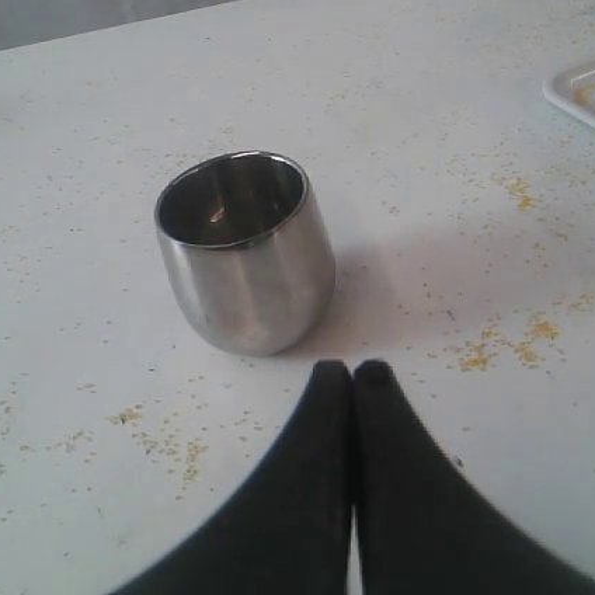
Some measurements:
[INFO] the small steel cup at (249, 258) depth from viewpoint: 271 millimeters.
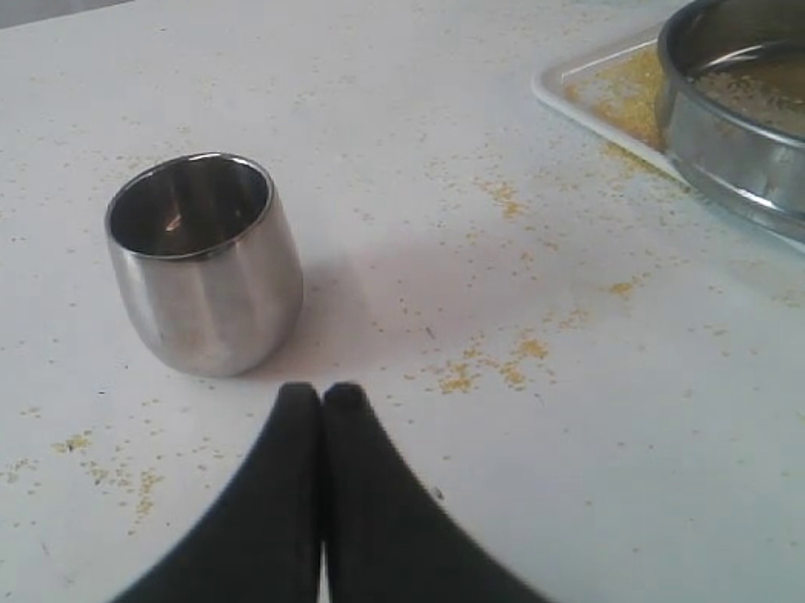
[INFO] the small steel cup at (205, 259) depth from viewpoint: 269 millimeters.
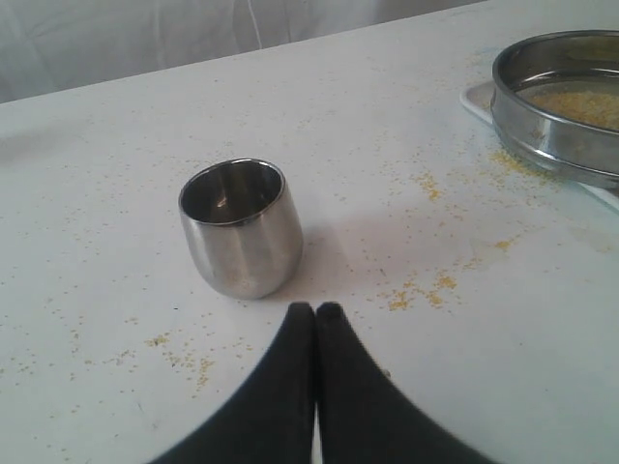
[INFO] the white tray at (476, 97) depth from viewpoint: 492 millimeters.
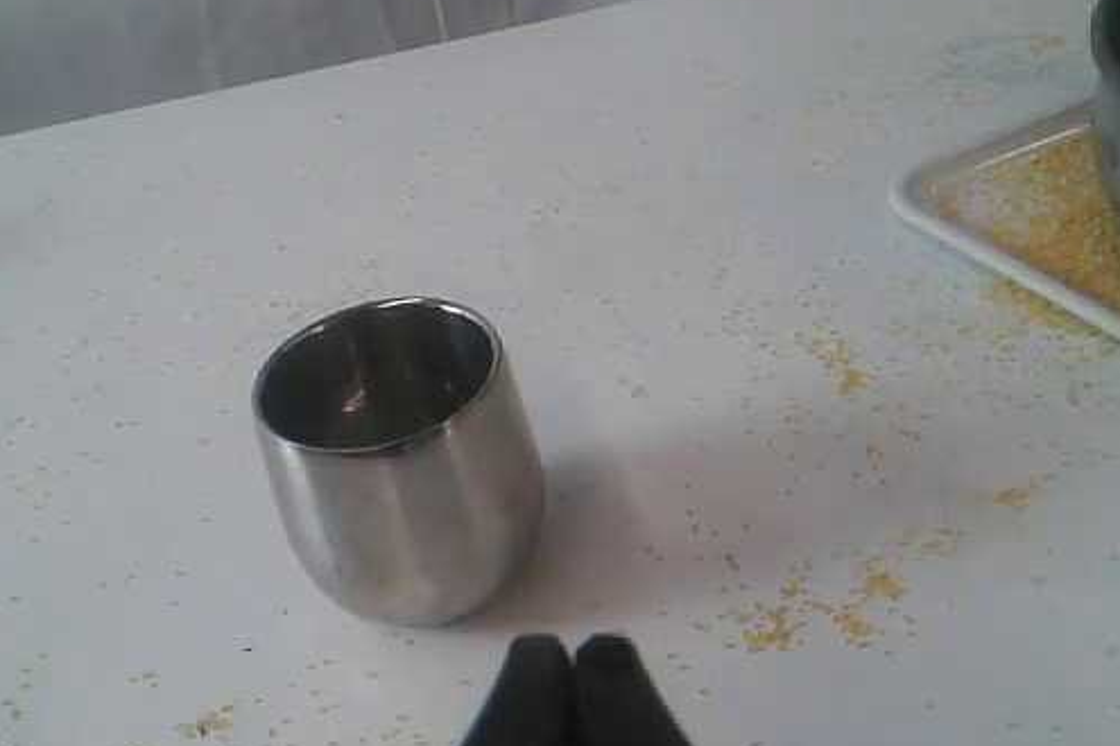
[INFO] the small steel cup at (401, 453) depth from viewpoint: 268 millimeters.
